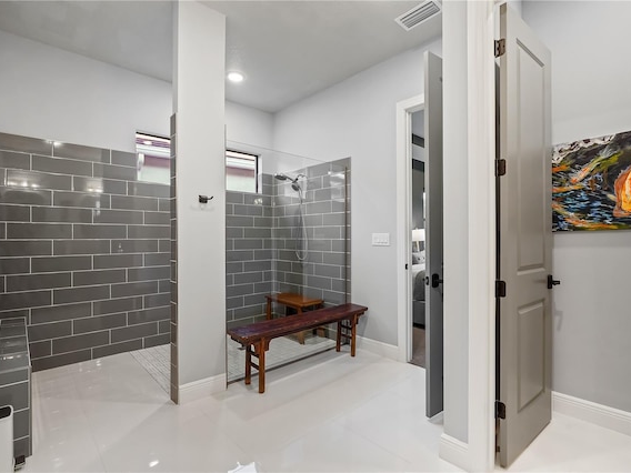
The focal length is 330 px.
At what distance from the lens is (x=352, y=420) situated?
2.07 m

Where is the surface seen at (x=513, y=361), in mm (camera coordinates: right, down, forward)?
(1003, 631, 1647)

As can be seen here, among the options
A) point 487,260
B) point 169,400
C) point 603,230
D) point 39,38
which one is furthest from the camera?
point 39,38

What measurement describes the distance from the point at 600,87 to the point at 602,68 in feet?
0.36

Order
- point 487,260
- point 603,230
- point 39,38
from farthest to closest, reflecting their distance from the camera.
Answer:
point 39,38 > point 603,230 > point 487,260

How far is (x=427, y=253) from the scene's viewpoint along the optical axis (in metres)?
2.05

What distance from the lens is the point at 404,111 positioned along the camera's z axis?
2.97 metres

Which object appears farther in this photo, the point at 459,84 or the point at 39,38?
the point at 39,38

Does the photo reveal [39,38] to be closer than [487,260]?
No

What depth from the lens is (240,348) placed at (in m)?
2.91

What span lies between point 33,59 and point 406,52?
319 centimetres

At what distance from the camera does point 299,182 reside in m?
3.34

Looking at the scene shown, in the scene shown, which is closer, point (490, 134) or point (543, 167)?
point (490, 134)

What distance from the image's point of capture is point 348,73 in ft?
11.2

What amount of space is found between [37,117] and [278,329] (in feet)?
8.85

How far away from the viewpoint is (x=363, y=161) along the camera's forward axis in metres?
3.33

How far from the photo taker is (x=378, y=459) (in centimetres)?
170

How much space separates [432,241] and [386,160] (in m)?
1.30

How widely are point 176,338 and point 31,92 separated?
2.44 meters

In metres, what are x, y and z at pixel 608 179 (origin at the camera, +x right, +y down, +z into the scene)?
(1.75, -0.34, 1.93)

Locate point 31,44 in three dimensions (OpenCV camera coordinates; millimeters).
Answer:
(-2367, -1601, 2853)

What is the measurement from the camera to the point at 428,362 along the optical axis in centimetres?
203

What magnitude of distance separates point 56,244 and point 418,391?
10.5 feet
